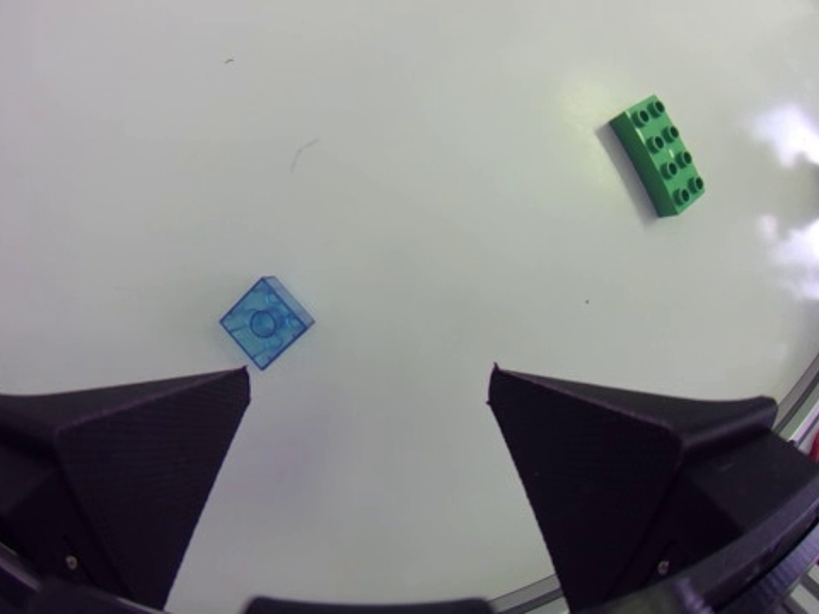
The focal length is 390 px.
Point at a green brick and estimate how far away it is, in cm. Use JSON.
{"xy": [657, 156], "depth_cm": 15.6}
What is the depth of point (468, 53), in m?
0.179
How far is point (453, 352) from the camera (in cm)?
18.7
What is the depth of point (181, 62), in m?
0.192
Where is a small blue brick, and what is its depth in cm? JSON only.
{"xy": [267, 321], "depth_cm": 17.1}
